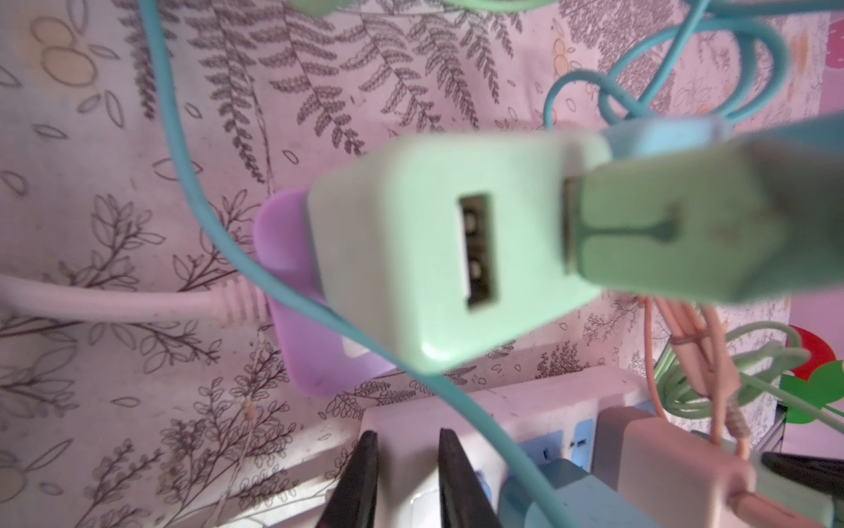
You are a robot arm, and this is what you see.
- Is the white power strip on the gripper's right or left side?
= right
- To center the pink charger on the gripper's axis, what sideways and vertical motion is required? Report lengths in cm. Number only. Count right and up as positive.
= (-2.1, 3.5)
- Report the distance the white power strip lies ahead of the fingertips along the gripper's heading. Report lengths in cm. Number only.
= 2.6
